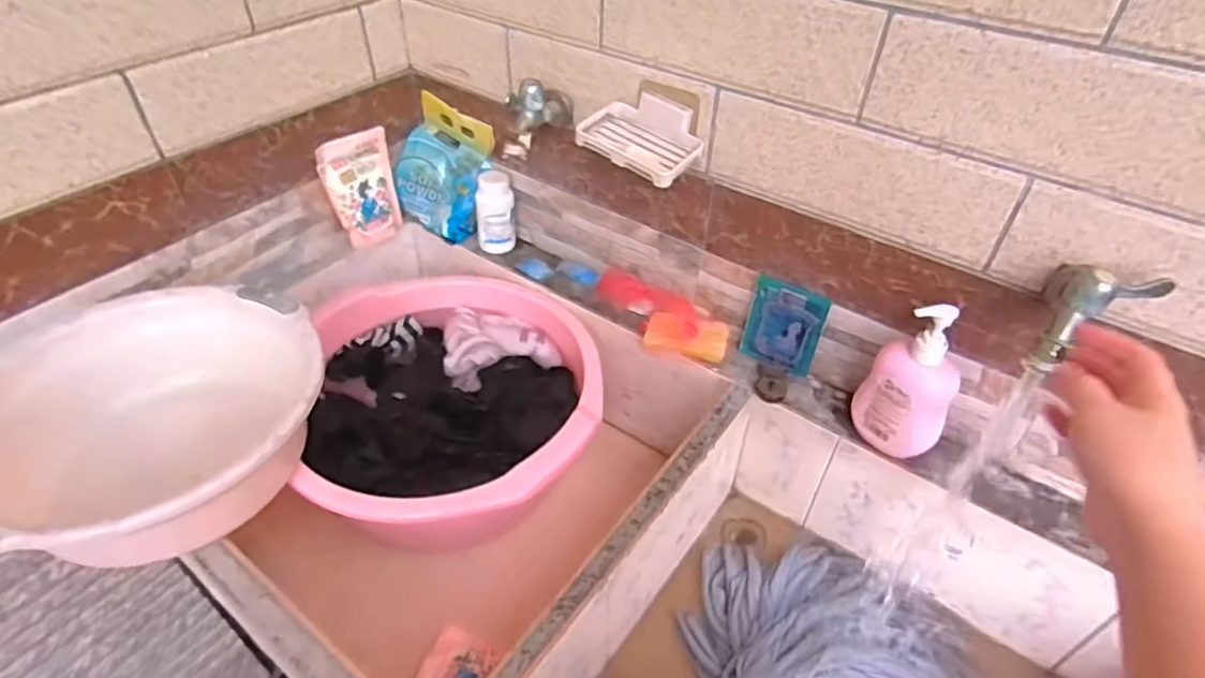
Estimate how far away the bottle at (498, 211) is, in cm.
97.1
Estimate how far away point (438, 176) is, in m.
0.956
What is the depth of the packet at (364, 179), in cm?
97.6
